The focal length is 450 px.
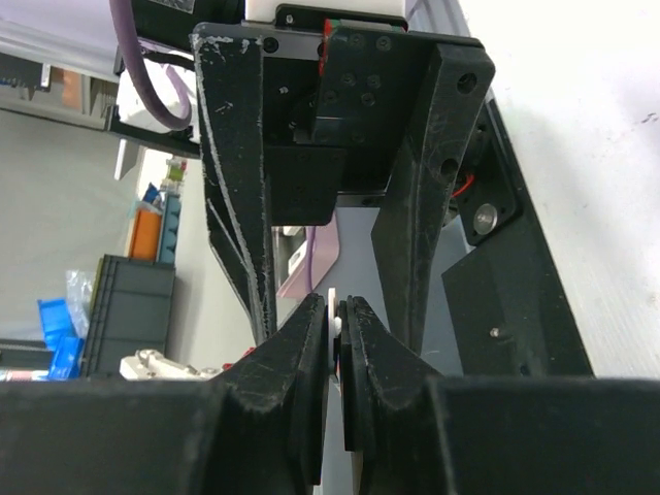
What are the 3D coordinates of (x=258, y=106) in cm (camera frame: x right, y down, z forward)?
(-2.4, -4.8, 15.2)

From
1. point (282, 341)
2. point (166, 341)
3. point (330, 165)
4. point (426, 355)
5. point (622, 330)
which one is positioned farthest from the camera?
point (166, 341)

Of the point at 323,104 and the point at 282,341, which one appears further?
the point at 323,104

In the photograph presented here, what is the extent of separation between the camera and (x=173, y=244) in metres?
2.600

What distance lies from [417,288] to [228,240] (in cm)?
8.6

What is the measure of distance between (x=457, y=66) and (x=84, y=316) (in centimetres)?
245.7

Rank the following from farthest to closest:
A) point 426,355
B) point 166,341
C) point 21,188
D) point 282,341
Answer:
1. point 21,188
2. point 166,341
3. point 426,355
4. point 282,341

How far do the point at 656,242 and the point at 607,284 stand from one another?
0.043 metres

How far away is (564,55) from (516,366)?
0.271 m

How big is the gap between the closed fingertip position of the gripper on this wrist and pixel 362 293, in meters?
0.522

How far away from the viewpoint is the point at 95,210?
9.452ft

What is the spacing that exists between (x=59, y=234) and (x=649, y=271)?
3.076 meters

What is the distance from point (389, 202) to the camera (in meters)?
0.205

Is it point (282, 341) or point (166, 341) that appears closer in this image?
point (282, 341)

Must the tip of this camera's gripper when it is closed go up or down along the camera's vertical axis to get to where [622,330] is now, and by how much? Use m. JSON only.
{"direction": "down", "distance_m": 0.039}

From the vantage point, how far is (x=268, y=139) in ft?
0.619

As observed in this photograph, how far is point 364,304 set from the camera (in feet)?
0.430

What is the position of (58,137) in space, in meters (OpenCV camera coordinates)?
(-1.816, -0.734, 3.022)

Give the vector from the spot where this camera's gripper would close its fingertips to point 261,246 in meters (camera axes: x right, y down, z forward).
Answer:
(-0.026, -0.018, 0.013)

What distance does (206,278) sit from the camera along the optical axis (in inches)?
95.38

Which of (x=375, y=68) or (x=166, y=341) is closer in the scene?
(x=375, y=68)

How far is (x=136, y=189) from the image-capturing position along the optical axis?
3.043 meters

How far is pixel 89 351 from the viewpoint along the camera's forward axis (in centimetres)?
211.0

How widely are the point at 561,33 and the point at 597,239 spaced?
7.56 inches

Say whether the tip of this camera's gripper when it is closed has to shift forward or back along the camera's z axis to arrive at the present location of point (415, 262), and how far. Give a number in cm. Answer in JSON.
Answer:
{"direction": "forward", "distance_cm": 2.7}

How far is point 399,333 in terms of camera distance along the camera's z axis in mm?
186

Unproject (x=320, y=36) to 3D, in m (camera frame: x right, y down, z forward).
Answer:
(-0.003, -0.077, 0.163)
